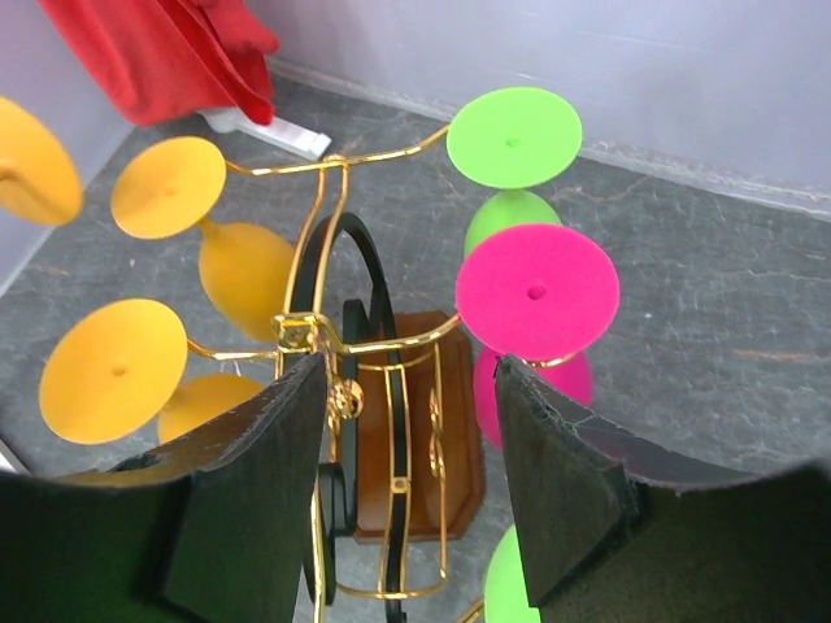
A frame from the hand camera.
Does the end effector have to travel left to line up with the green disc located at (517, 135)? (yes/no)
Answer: no
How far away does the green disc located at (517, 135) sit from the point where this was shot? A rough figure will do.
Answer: 29 cm
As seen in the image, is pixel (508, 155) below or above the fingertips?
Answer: above
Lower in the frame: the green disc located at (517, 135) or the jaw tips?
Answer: the jaw tips
